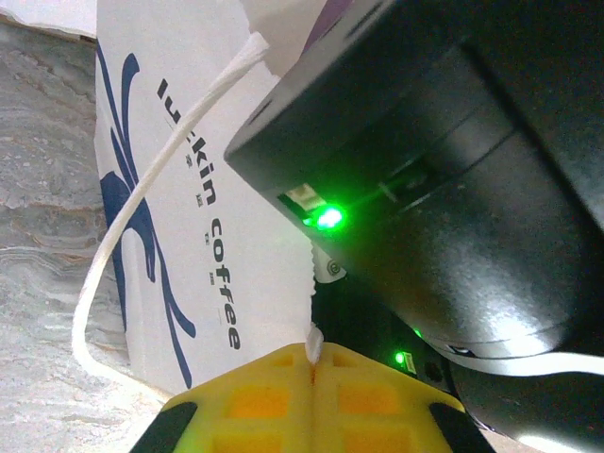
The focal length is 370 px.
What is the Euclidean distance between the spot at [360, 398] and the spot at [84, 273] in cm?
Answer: about 31.1 centimetres
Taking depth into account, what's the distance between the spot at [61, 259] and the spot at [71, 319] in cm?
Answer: about 5.0 centimetres
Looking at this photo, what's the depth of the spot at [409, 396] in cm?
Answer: about 6.5 centimetres
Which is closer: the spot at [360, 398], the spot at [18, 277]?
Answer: the spot at [360, 398]
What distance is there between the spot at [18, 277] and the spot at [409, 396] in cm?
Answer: about 32.9 centimetres
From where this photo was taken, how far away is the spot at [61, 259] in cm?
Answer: about 30.3 centimetres
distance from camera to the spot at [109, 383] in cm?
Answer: about 31.2 centimetres
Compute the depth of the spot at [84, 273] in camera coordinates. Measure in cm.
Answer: about 31.1 centimetres
